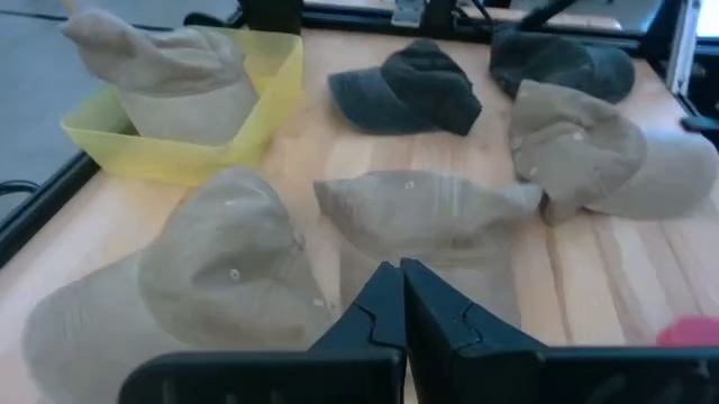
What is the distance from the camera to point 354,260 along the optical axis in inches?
13.24

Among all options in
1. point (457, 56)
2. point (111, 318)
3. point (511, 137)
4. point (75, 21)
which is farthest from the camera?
point (457, 56)

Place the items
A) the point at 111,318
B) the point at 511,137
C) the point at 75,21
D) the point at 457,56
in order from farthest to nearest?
the point at 457,56 → the point at 511,137 → the point at 75,21 → the point at 111,318

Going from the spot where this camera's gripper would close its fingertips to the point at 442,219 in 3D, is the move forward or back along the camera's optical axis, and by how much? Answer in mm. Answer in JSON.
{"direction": "forward", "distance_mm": 167}

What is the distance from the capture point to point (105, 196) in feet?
1.266

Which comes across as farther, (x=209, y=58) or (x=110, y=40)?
(x=209, y=58)

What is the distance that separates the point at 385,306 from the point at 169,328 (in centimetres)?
22.6

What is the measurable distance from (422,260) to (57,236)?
0.350 meters

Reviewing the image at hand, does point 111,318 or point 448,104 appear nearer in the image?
point 111,318

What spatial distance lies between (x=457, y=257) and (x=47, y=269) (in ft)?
1.178

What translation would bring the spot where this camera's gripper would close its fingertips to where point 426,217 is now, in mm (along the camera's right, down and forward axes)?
(39, -11, 171)

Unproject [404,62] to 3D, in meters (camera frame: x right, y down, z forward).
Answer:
(0.056, -0.188, 0.473)

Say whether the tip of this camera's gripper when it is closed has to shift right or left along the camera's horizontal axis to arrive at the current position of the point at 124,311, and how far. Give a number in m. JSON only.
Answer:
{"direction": "left", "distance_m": 0.173}

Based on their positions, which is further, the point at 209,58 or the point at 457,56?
the point at 457,56

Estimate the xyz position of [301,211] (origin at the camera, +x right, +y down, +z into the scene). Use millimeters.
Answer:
(-63, 5, 377)

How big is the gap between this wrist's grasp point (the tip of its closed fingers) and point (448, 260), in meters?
0.168

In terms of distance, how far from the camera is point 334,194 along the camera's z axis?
1.053 ft

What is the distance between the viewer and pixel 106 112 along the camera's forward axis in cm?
40.4

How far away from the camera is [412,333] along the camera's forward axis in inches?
3.39

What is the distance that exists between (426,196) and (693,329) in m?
0.190

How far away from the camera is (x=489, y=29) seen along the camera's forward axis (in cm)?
65.0

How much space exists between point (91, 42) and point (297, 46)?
228mm

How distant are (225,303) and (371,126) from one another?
293 mm

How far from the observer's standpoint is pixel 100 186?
0.396 metres

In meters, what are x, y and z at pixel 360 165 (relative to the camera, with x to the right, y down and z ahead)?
(-0.002, -0.048, 0.426)

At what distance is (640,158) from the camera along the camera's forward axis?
0.360 m

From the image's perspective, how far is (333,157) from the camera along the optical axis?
0.435m
